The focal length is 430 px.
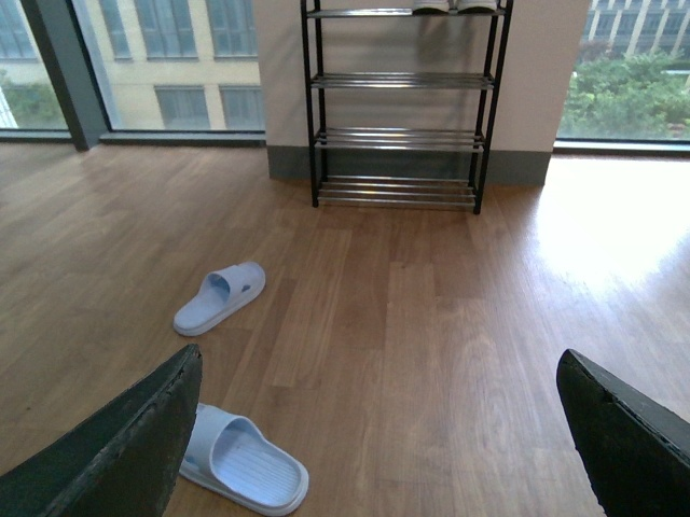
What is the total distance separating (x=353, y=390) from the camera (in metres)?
0.738

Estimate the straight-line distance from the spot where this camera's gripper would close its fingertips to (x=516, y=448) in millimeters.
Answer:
652

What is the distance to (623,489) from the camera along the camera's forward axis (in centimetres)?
7.8

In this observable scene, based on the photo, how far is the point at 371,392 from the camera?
0.736 meters

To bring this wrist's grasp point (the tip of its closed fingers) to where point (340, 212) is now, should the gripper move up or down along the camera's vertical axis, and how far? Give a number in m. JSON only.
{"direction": "up", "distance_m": 0.179}

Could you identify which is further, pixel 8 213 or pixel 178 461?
pixel 8 213

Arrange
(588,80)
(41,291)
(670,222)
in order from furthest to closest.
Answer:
(588,80) → (670,222) → (41,291)

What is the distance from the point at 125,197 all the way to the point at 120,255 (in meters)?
0.398

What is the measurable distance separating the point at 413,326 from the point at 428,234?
15.98 inches

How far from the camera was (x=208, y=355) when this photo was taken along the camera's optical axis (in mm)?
811

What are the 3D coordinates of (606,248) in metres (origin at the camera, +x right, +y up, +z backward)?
(0.697, 0.041, -1.137)

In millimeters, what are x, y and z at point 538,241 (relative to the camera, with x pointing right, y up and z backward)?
(528, 60, -1169)

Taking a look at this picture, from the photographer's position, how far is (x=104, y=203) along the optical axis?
4.588ft

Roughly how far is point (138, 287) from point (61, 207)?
1.997 ft

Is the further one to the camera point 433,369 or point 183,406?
point 433,369

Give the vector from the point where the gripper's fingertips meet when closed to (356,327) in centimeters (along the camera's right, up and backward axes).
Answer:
(1.5, -10.8, -77.3)

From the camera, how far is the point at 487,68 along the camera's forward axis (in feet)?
4.120

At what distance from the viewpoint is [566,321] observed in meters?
0.884

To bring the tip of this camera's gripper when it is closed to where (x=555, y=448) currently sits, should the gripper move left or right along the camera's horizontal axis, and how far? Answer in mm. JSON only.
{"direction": "right", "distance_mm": 310}

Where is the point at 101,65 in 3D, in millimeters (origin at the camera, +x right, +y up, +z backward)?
(-1031, 842, -1801)

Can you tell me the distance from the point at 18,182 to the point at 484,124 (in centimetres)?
164.6

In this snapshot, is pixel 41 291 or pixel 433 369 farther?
pixel 41 291

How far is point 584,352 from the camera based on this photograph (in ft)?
2.638

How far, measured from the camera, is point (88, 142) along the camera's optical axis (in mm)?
1844

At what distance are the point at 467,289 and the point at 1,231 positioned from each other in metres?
1.315

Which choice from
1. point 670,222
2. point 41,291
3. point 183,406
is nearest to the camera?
point 183,406

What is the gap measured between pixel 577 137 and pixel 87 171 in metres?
1.927
